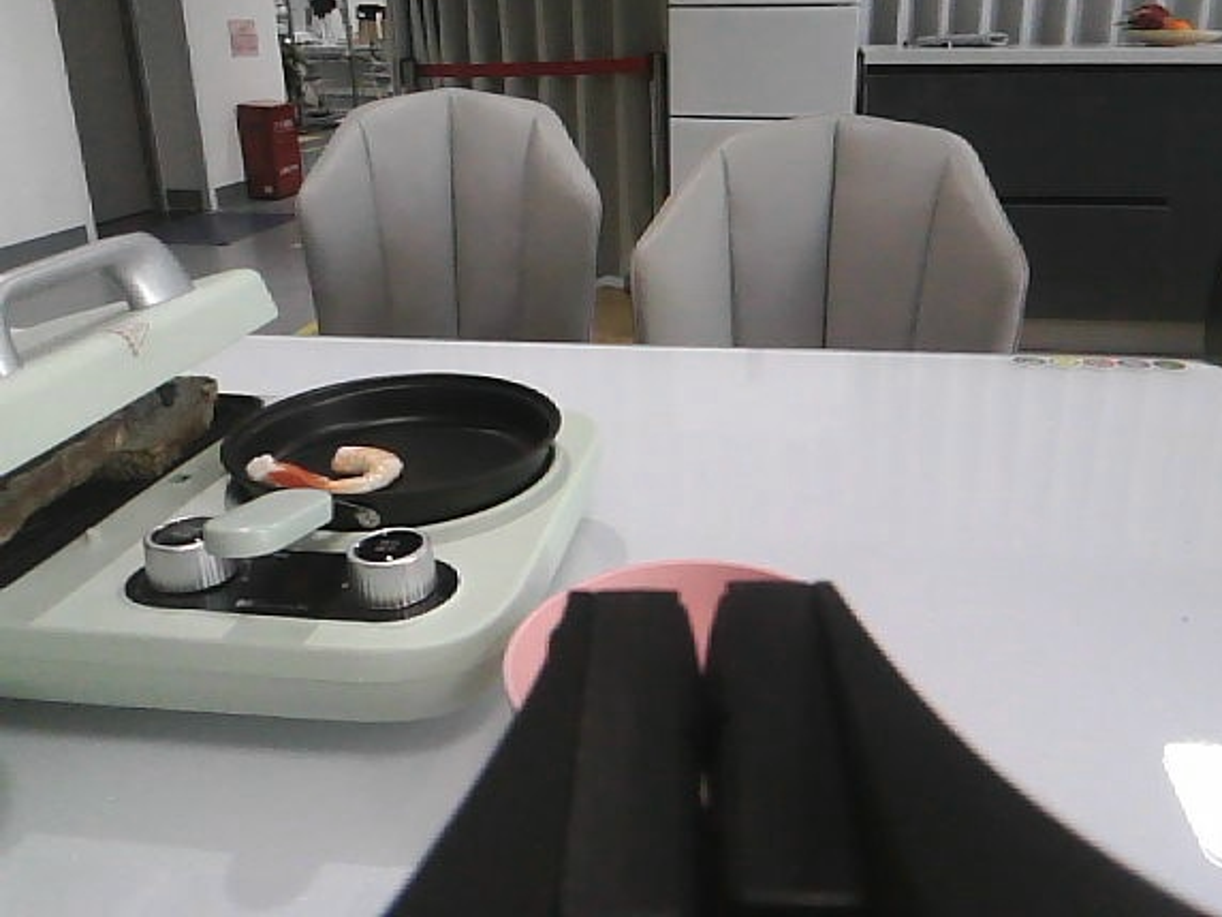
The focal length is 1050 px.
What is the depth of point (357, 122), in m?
1.732
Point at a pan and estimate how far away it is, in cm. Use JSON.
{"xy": [398, 441], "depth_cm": 57.4}
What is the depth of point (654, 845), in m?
0.074
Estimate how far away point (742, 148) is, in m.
1.350
